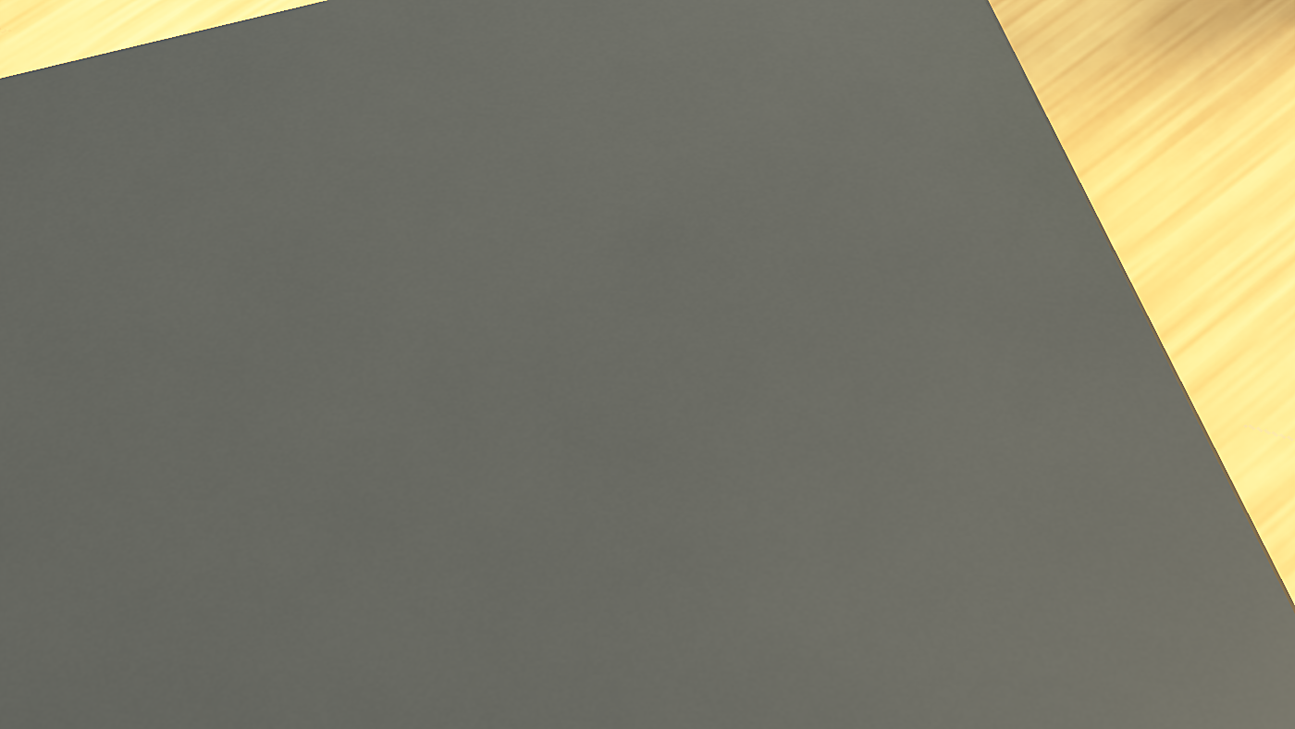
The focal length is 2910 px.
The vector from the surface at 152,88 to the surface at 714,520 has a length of four inches.
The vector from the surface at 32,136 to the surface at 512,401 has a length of three inches.
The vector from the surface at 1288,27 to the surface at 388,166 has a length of six inches.
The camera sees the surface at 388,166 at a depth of fifteen inches.
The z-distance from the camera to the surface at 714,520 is fourteen inches.
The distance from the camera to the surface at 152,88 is sixteen inches.
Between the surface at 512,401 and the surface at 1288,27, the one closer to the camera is the surface at 512,401.
